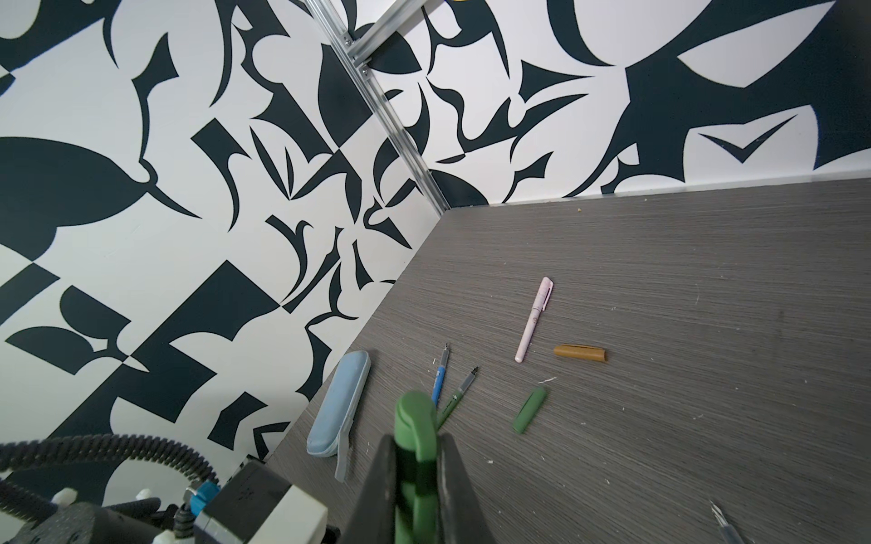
In a straight line, is the mustard cap at pixel (579, 353) more than 26 inches from where the gripper's fingertips are? nope
The green pen cap at pixel (415, 416) is the target. Does the capped pink pen at pixel (534, 320) need to go farther from the camera or closer to it to reach it? Answer with one word. closer
Camera-relative depth: does the blue pen at pixel (438, 376) move closer or farther to get to the green pen cap at pixel (415, 416)? closer
With respect to the mustard cap at pixel (579, 353), is the green pen cap at pixel (415, 416) on the right or the left as seen in the photo? left
The blue pen at pixel (438, 376) stays put; if you carried the mustard cap at pixel (579, 353) there, would you move it right or left across the image? left
Should the robot shift its gripper right or left to make more space between the gripper and the capped pink pen at pixel (534, 320)? left
